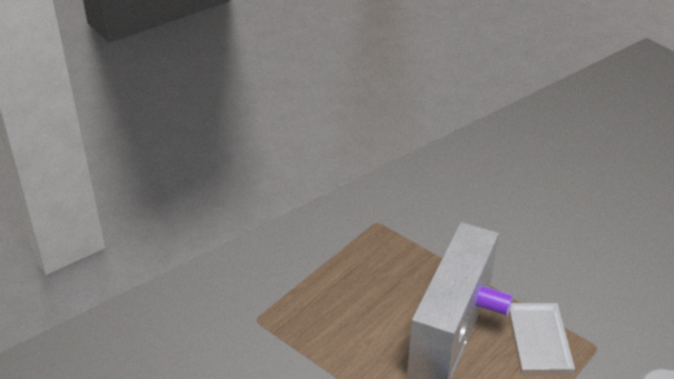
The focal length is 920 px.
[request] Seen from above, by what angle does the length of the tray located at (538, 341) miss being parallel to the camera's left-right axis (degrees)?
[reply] 89 degrees
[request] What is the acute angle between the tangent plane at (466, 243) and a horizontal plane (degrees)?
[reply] 0 degrees
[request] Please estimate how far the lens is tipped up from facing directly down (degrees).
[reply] 50 degrees
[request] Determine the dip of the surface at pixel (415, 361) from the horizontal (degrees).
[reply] 90 degrees
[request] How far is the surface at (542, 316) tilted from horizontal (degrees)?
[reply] 0 degrees
